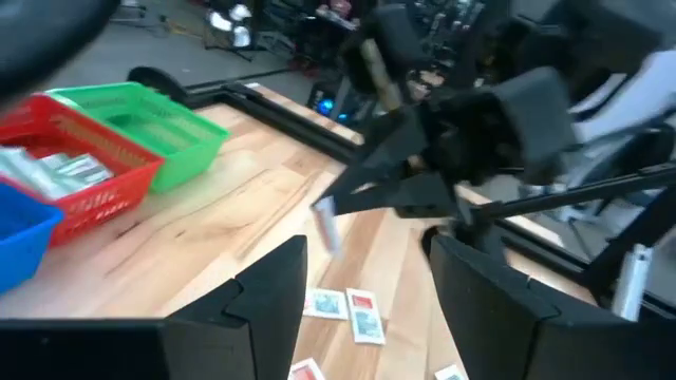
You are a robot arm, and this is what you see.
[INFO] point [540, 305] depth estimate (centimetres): 6.3
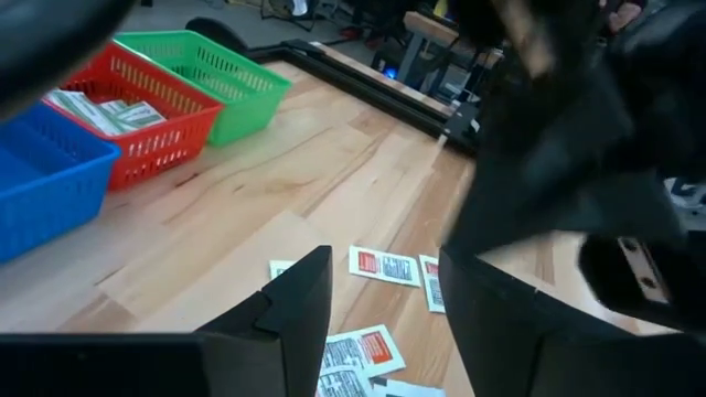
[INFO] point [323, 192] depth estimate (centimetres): 35.8
